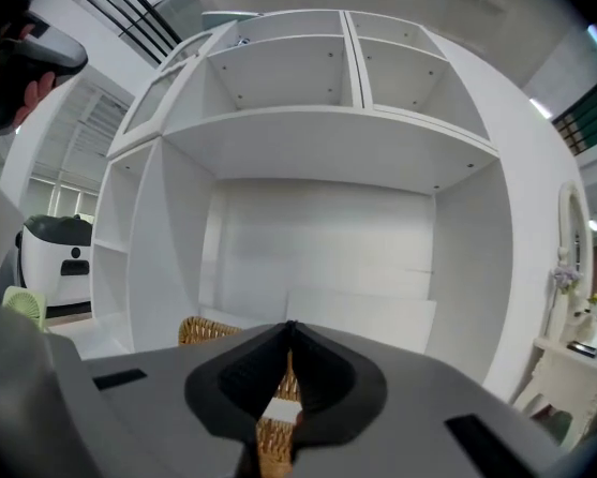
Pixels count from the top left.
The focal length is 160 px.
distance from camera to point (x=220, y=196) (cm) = 54.0
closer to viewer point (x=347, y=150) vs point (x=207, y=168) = point (x=347, y=150)
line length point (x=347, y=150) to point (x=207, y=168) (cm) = 38.7
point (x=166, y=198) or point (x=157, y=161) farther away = point (x=166, y=198)
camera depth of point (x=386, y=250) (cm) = 42.9
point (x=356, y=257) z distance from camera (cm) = 44.2
